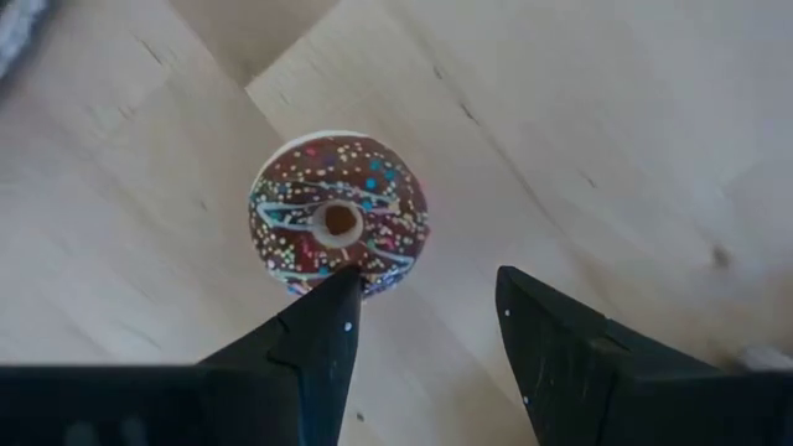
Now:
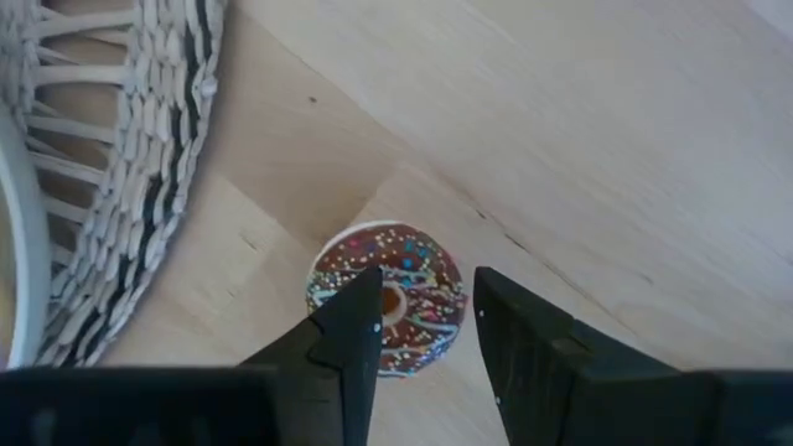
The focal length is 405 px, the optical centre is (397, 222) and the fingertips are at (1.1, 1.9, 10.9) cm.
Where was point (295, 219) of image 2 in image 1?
[216, 34]
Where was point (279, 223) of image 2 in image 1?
[196, 34]
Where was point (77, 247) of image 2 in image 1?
out of view
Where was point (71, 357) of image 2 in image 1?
out of view
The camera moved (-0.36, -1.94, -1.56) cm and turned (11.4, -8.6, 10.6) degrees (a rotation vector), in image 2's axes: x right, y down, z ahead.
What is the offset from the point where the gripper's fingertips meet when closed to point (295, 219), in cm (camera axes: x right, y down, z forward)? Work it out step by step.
In image 1: (216, 34)
Lens distortion: small
Without the rotation = (216, 34) rotated by (-11.4, 8.6, -10.6) degrees = (272, 158)
Parallax in y = 158 - 219 = -61 px
Pixels from centre = 158 - 222 = -64 px
Depth = (focal length × move down - pixels from centre × move ahead) / parallax = (405 × (-1.94) - (-64) × (-1.56)) / (-61) = (-785.7 - 99.84) / (-61) = -885.54 / (-61) = 14.5 cm
Right of the camera = (x - centre x) × depth / focal length = (295 - 397) × 14.5 / 405 = -3.7 cm
Down from the camera = (y - centre y) × depth / focal length = (219 - 222) × 14.5 / 405 = -0.1 cm
From the fingertips = (right, down, depth) - fingertips = (-3.7, -0.1, 14.5) - (1.1, 1.9, 10.9) = (-4.8, -2.0, 3.6) cm
Is that point where the fingertips would close? no
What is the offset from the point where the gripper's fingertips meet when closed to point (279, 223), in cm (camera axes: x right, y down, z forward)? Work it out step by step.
In image 1: (196, 34)
Lens distortion: small
Without the rotation = (196, 34) rotated by (-11.4, 8.6, -10.6) degrees = (256, 162)
Parallax in y = 162 - 223 = -61 px
Pixels from centre = 162 - 222 = -60 px
Depth = (focal length × move down - pixels from centre × move ahead) / parallax = (405 × (-1.94) - (-60) × (-1.56)) / (-61) = (-785.7 - 93.6) / (-61) = -879.3 / (-61) = 14.4 cm
Right of the camera = (x - centre x) × depth / focal length = (279 - 397) × 14.4 / 405 = -4.2 cm
Down from the camera = (y - centre y) × depth / focal length = (223 - 222) × 14.4 / 405 = 0.0 cm
From the fingertips = (right, down, depth) - fingertips = (-4.2, 0.0, 14.4) - (1.1, 1.9, 10.9) = (-5.3, -1.9, 3.5) cm
Is that point where the fingertips would close? no
